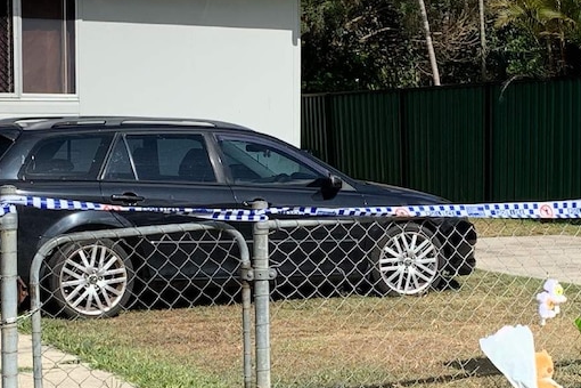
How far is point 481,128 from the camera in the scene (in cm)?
1858

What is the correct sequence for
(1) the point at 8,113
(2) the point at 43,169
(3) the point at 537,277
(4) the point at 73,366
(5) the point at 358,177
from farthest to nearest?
(5) the point at 358,177 → (1) the point at 8,113 → (3) the point at 537,277 → (2) the point at 43,169 → (4) the point at 73,366

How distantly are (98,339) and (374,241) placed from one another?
263cm

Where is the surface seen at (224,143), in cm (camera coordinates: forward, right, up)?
(1036, -54, 42)

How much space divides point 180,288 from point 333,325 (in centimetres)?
149

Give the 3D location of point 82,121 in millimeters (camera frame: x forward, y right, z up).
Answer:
(10012, -1646, 574)

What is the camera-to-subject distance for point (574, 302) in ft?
32.2

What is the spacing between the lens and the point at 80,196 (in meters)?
9.61

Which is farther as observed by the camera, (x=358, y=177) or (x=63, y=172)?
(x=358, y=177)

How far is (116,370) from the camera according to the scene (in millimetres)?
7583

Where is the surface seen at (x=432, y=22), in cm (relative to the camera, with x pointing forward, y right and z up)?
(3090, 353, 427)

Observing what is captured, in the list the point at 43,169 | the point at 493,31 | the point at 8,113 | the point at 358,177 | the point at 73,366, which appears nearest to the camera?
the point at 73,366

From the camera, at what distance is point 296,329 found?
8.94 metres

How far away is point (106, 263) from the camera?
961 centimetres

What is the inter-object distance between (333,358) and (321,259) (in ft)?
7.75

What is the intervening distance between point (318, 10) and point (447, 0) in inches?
135

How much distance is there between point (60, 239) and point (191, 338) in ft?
10.4

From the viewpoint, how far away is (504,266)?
41.4ft

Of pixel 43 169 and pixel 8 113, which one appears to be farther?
pixel 8 113

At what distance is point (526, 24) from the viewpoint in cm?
2161

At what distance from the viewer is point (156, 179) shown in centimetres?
997

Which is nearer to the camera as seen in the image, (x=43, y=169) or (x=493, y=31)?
(x=43, y=169)

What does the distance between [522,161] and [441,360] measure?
1060 cm
